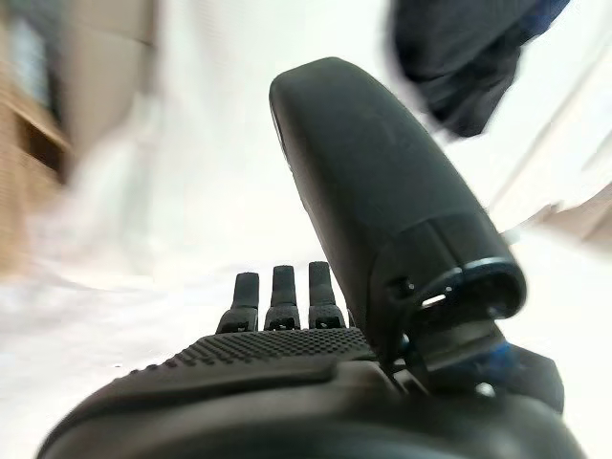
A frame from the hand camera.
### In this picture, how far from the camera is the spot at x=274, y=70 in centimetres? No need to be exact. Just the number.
31

